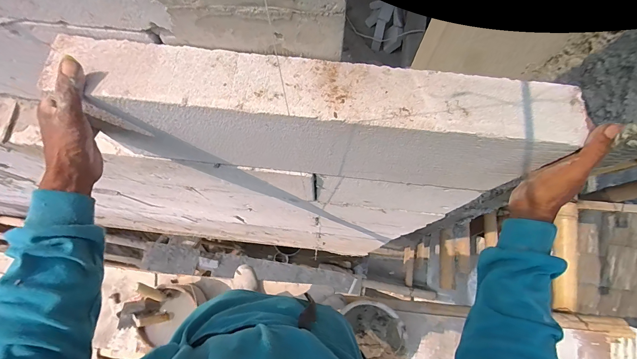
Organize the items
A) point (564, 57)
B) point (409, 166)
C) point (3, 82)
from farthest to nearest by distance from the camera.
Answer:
point (564, 57)
point (3, 82)
point (409, 166)

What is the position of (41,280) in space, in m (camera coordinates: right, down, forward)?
(-0.272, 0.099, 0.305)

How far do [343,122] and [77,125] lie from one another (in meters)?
0.286

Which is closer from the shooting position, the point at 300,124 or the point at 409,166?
the point at 300,124

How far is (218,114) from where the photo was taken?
34.9cm

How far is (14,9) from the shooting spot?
33.9 cm

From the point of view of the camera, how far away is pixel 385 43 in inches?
94.41

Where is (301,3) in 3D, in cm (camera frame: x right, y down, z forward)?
(-1.5, -16.3, 28.8)

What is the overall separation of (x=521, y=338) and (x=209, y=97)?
0.407 meters

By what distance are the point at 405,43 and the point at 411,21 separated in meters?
0.154

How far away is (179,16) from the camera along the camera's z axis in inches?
12.40

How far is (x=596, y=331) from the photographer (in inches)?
43.23

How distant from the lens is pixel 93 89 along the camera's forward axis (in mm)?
337

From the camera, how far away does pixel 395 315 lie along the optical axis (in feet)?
3.469

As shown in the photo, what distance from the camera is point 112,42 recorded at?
14.00 inches

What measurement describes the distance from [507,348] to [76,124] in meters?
0.505

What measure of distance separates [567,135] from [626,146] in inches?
14.13

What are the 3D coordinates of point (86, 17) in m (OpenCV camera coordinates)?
(-0.249, -0.174, 0.334)

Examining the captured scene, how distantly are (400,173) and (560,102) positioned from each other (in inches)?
8.41

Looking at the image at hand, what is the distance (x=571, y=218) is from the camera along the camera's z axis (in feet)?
4.073

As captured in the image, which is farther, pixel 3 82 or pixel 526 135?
pixel 3 82

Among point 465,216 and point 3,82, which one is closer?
point 3,82

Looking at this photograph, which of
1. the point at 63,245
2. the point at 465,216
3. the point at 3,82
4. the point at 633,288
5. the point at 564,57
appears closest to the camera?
the point at 63,245
